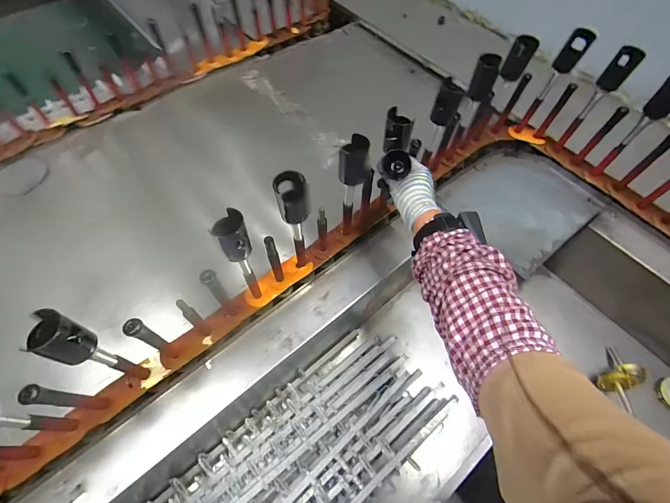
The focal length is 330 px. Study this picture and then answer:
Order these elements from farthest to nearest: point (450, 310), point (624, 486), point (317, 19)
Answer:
point (317, 19) > point (450, 310) > point (624, 486)

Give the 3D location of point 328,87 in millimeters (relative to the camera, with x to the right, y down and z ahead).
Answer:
(-20, -493, 996)

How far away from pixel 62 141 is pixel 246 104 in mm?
477

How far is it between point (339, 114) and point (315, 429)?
846 millimetres

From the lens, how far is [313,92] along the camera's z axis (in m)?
1.007

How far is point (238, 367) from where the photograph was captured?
57.0cm

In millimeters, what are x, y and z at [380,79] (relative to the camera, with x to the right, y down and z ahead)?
(131, -493, 950)

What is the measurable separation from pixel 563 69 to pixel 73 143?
3.471 feet

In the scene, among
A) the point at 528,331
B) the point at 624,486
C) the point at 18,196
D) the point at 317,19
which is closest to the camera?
the point at 624,486

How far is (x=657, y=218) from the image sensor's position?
665 mm

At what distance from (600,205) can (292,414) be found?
0.772m

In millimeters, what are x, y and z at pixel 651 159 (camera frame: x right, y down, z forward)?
(601, -174, 628)

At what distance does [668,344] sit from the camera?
2.433 feet

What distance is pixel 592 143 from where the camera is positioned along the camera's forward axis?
691 millimetres

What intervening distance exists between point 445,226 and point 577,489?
1.000 feet

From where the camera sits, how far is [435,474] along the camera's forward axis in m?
0.634

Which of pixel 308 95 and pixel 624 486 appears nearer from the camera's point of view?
pixel 624 486

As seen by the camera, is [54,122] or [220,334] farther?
[54,122]

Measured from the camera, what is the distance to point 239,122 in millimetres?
1046

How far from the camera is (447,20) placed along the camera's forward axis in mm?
1037

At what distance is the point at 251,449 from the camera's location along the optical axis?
0.583 meters

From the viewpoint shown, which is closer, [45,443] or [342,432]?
[45,443]

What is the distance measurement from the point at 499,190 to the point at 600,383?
456 mm
